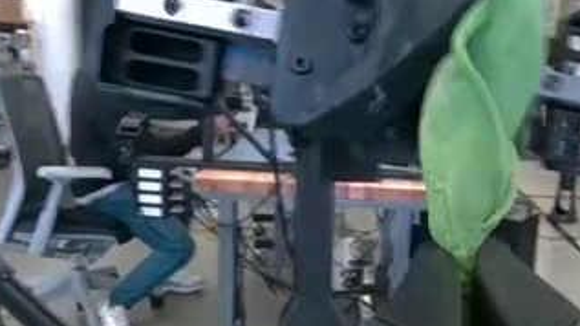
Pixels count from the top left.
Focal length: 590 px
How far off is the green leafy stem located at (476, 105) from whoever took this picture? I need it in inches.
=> 4.1
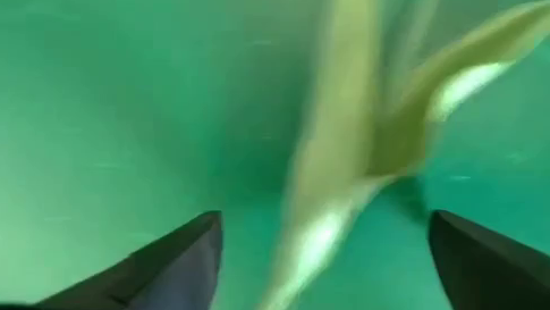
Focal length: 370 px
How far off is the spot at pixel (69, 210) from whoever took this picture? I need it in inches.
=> 5.7
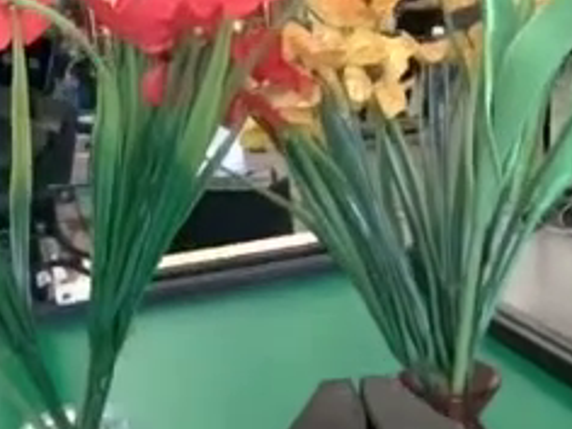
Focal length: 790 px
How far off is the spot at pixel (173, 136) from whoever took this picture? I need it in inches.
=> 11.1
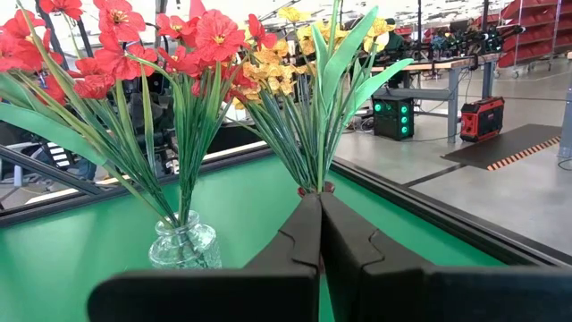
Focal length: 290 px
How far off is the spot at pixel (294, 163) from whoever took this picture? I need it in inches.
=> 13.0
